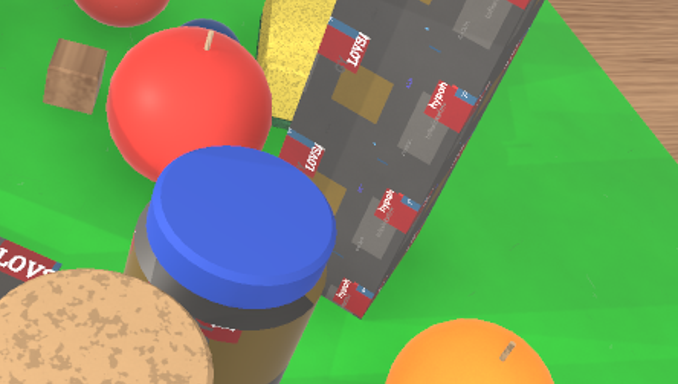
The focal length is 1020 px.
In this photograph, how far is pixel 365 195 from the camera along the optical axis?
17.46 inches

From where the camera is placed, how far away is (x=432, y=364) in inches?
15.96

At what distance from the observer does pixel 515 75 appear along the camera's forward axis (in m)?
0.68

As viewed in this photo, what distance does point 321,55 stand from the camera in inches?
16.33

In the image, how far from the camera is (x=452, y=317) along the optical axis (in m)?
0.51

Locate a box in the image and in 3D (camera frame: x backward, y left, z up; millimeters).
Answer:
[426, 35], at (-389, -33, 59)

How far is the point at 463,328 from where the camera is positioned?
419mm

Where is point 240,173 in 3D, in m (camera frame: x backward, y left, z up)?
(-0.319, 0.031, 0.006)

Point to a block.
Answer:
(74,75)

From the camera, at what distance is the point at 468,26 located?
37.9 centimetres

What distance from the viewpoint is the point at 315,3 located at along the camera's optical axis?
0.59 metres

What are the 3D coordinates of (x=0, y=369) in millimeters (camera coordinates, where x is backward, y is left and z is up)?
(-239, 81, -42)
